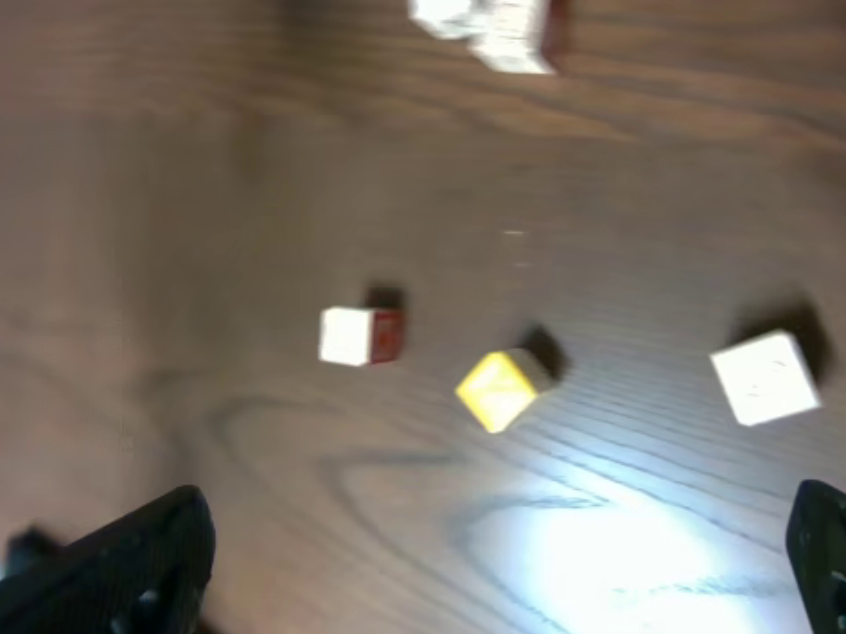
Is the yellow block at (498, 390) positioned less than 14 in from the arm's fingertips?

Yes

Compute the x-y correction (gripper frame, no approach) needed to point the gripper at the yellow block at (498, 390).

Right by 0.1 in, down by 3.0 in

